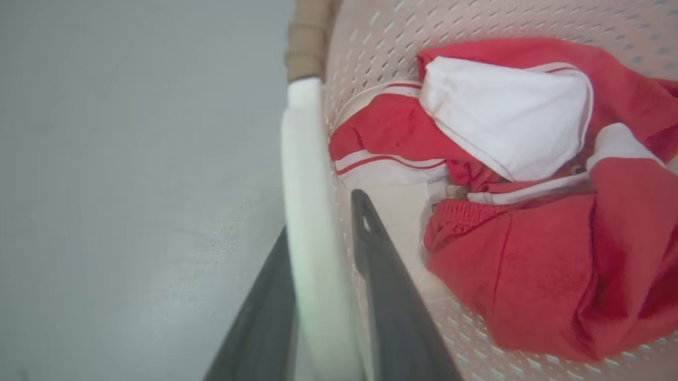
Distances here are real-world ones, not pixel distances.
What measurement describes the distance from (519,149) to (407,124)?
81 mm

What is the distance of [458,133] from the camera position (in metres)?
0.19

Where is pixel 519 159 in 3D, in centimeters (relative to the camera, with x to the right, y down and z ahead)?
(13.1, -2.2, 18.9)

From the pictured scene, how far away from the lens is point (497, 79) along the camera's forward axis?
0.17 meters

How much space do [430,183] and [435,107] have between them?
0.07 m

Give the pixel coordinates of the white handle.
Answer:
[306,174]

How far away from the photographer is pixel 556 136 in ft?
0.59

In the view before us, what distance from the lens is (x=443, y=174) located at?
229 mm

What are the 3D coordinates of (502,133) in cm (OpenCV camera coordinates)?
(11.4, -4.0, 18.3)

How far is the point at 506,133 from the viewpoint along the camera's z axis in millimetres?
183

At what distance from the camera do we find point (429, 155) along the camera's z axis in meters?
0.21

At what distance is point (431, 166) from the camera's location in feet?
0.72

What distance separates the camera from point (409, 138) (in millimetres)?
202
